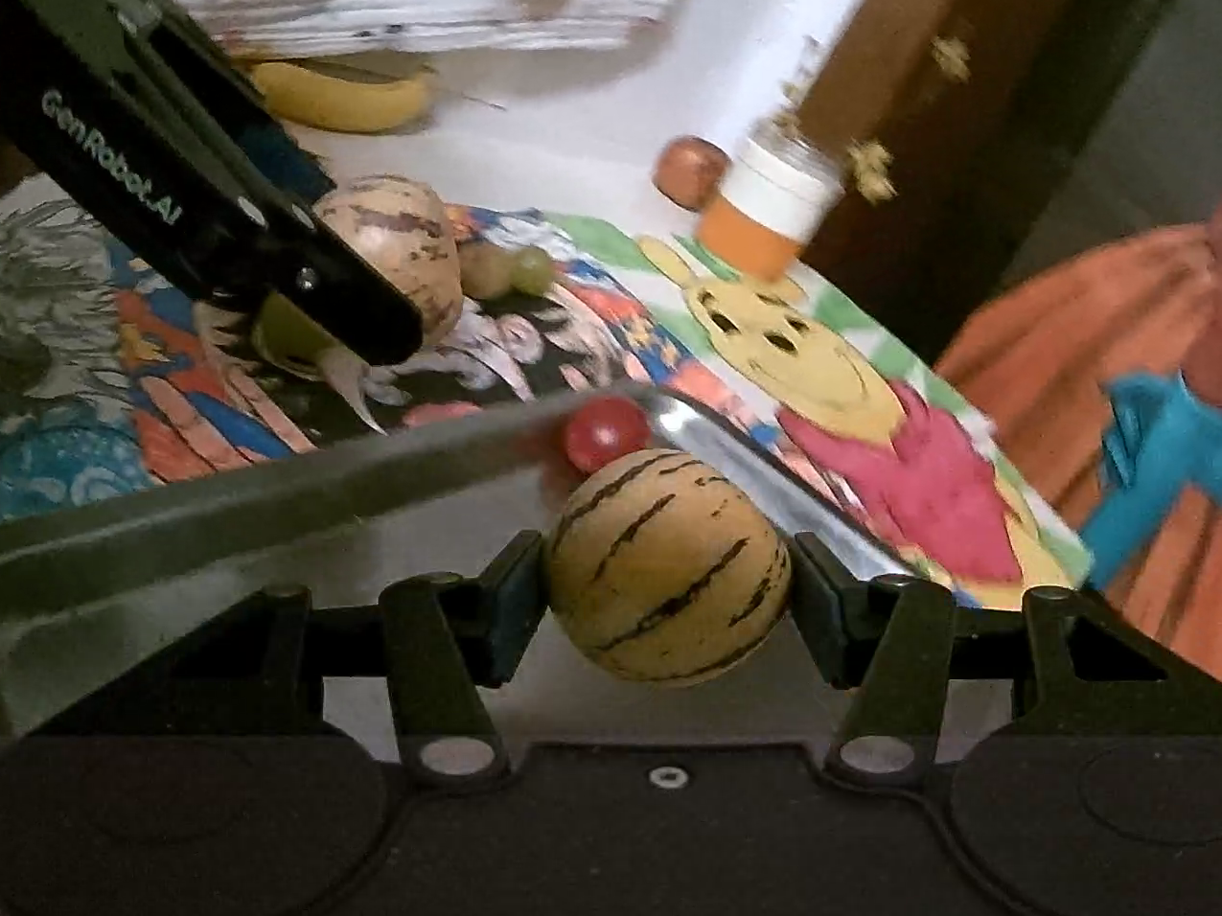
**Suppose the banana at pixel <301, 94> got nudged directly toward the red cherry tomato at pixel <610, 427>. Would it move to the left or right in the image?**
right

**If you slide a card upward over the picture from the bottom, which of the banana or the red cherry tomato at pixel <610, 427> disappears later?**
the banana

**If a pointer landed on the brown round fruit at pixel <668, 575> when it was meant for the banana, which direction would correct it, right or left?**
left

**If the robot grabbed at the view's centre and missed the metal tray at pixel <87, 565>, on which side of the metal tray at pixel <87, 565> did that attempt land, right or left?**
right

